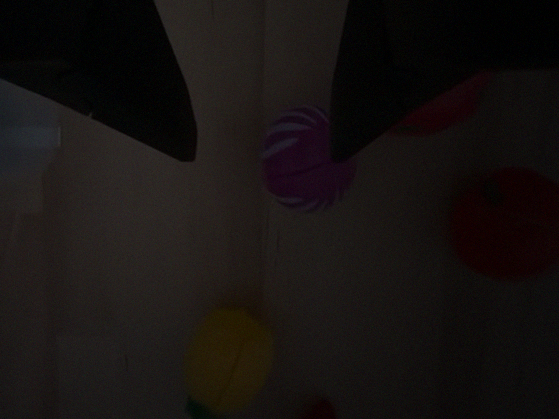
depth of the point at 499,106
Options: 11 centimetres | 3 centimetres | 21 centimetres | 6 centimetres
21 centimetres
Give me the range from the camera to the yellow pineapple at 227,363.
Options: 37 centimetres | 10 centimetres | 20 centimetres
20 centimetres
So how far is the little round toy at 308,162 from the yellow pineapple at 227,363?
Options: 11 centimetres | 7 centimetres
11 centimetres
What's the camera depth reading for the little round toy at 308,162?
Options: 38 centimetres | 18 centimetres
18 centimetres
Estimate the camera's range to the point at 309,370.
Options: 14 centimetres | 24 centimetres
24 centimetres
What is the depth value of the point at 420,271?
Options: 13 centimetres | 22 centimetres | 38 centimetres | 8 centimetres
22 centimetres
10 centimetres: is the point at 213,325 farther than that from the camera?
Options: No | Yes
Yes
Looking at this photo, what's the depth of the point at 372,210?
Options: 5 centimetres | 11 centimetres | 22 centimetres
22 centimetres
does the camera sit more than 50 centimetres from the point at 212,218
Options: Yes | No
No
